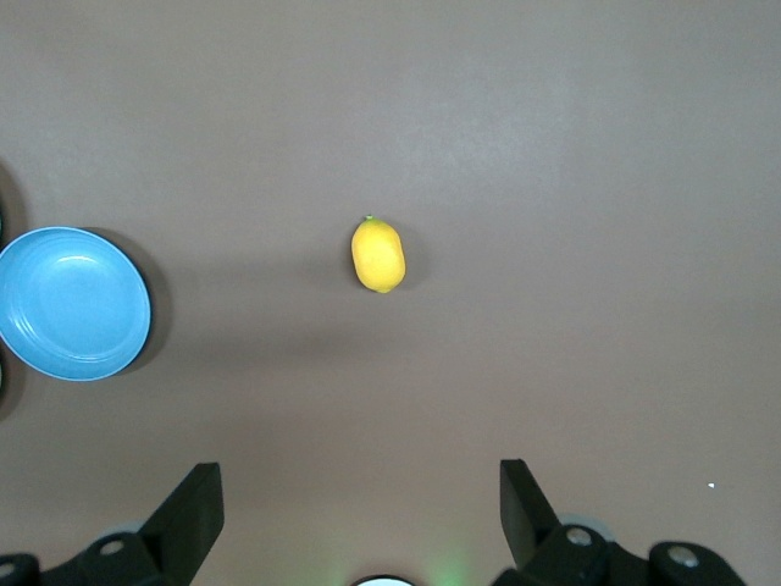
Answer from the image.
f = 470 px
End to end, the lemon spans about 0.091m.
In the real scene, the blue plate seen at (75, 298) and the lemon seen at (378, 255) are separated by 0.398m, point to point.
A gripper closing on the lemon needs an opening of about 0.058m.
